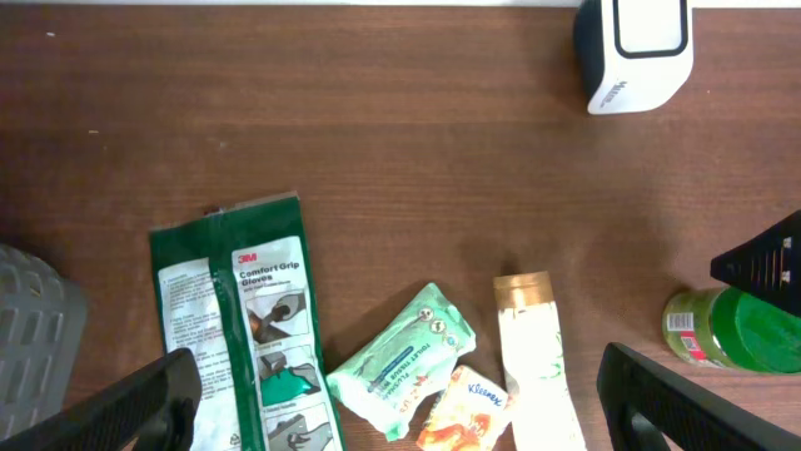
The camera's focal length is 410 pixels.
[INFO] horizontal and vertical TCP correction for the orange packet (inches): 2.1 right, 8.2 down
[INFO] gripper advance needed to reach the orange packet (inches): 6.0
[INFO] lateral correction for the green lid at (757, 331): right
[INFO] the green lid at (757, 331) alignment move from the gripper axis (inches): 10.2 right, 4.9 down
